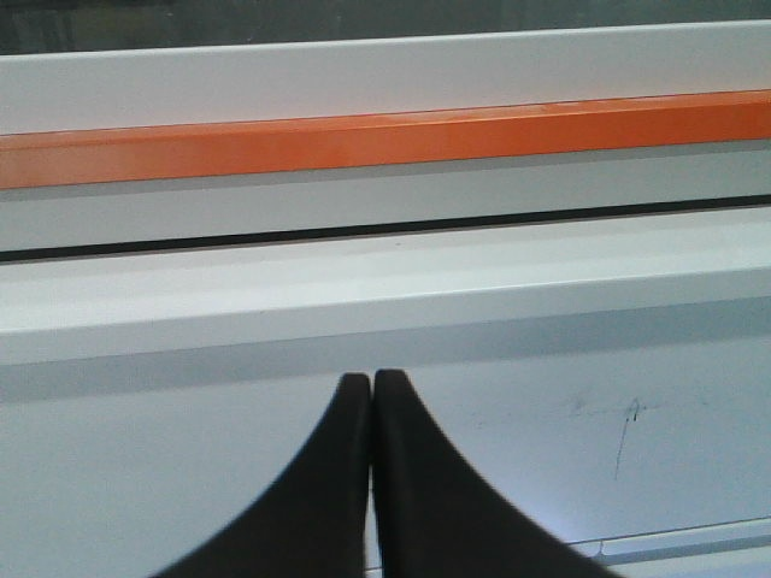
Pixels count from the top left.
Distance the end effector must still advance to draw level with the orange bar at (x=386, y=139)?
20.1cm

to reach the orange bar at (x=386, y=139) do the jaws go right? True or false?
True

